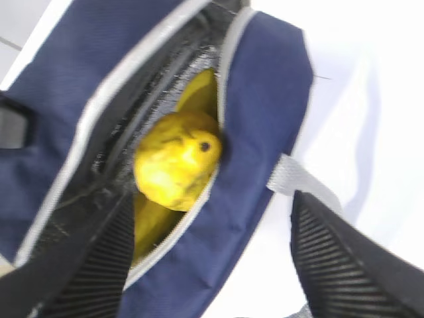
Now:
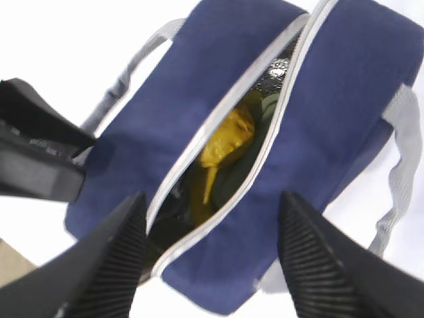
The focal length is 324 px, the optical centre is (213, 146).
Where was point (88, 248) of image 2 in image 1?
on the gripper
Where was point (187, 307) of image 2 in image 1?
out of view
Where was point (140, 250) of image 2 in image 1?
on the gripper
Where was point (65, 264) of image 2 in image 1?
on the gripper
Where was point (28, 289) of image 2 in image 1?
on the gripper
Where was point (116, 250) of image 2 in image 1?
on the gripper
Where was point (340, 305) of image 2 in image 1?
on the gripper
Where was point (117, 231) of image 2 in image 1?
on the gripper
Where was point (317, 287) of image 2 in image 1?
on the gripper
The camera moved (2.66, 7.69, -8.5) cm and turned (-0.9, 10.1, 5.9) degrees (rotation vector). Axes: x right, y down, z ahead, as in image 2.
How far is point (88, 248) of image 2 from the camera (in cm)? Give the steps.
Match in image 1: it moves with the camera, so can't triangulate
Depth by eye ≈ 8.2 cm
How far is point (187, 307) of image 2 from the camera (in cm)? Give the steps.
Match in image 1: out of view, so can't triangulate
Depth by eye ≈ 38.8 cm
